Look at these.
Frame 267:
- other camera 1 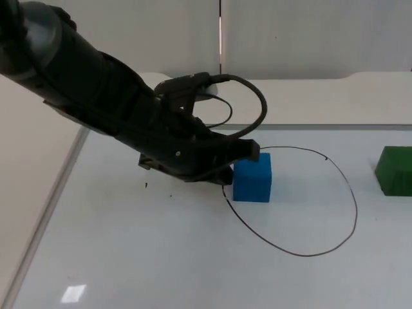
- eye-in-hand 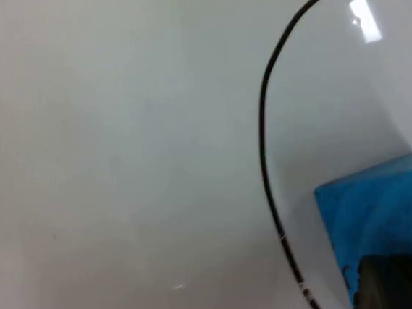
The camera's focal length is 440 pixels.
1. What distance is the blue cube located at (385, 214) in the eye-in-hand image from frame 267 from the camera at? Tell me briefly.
Depth: 11.9 centimeters.
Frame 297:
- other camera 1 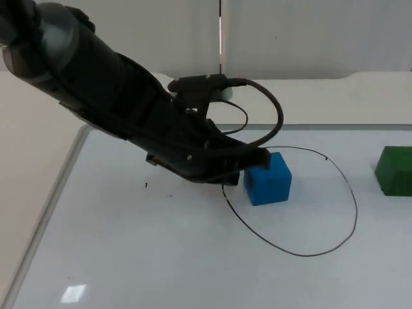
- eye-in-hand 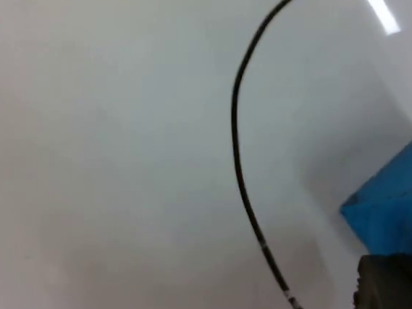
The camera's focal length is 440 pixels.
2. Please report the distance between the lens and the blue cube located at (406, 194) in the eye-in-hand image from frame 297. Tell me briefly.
12.1 centimeters, roughly.
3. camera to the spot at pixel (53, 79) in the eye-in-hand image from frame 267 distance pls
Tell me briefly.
12.6 centimeters.
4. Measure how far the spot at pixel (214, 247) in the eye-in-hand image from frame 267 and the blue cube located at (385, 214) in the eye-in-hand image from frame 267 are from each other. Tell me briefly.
Best guess: 4.9 centimeters.
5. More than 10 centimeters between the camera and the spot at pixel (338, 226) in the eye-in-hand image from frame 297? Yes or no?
yes
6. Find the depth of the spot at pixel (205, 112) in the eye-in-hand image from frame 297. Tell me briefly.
14.3 centimeters.
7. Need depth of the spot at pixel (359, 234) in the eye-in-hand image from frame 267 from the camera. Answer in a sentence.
It's roughly 12.9 centimeters from the lens.
